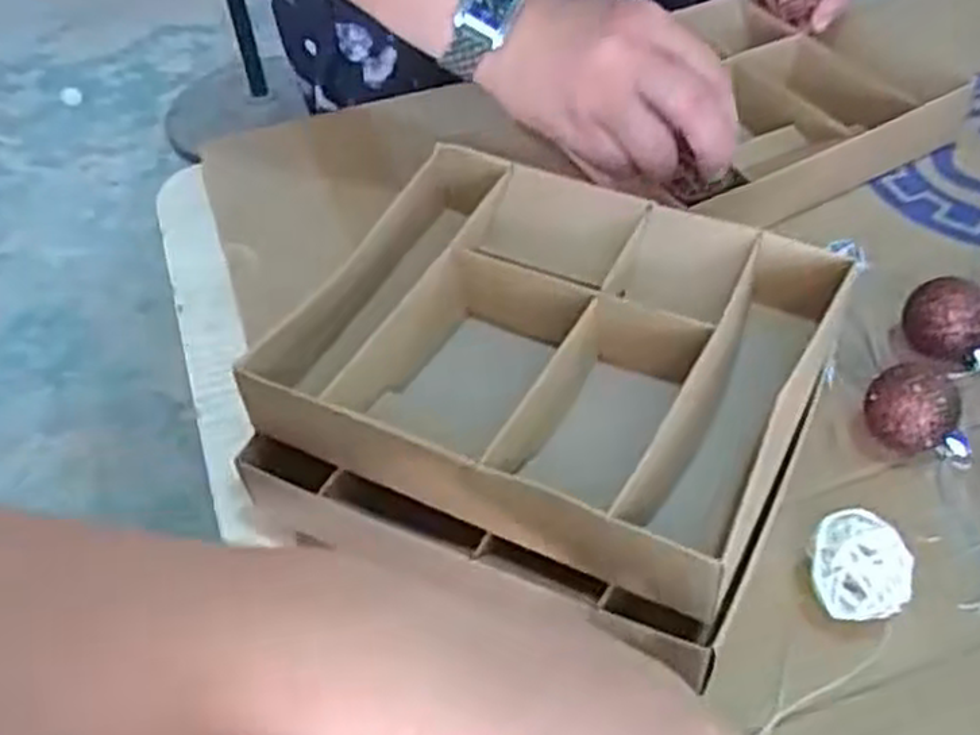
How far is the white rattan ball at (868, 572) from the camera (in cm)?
37.9
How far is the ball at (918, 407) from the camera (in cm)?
43.0
